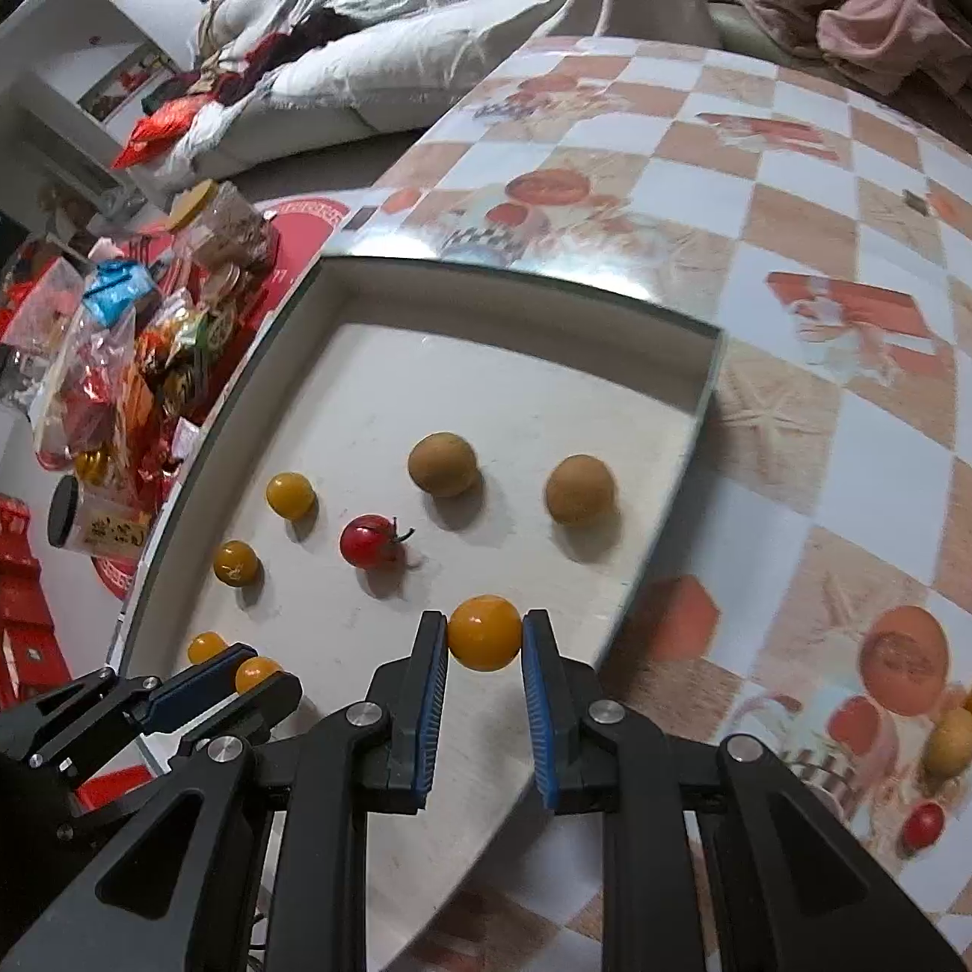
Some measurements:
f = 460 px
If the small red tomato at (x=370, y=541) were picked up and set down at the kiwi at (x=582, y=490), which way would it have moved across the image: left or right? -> right
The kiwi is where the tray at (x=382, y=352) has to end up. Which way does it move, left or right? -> right
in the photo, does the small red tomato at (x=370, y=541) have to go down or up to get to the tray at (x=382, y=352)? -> up
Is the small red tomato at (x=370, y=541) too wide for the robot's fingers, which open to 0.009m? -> Yes
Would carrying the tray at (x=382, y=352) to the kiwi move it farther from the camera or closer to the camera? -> closer
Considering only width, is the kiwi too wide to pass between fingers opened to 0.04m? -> No
